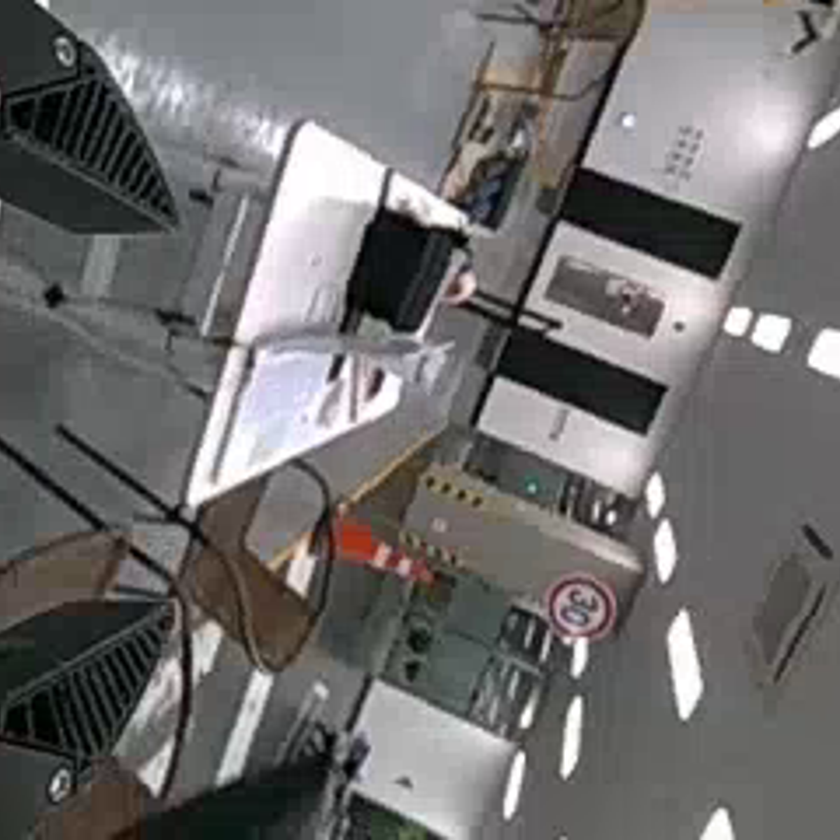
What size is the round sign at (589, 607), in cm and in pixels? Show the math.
Actual size ≈ 44.9 cm
Edge pixels: (547, 607), (614, 607)
Apparent size = 614 - 547 = 67 px
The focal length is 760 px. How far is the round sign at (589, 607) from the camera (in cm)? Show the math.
Distance = focal length * actual size / apparent size = 760 * 44.9 / 67 = 509.3 cm
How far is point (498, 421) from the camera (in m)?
9.799
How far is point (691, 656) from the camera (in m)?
5.197
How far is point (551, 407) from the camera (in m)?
9.642
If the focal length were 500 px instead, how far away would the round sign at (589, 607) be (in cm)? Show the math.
Distance = focal length * actual size / apparent size = 500 * 44.9 / 67 = 335.1 cm
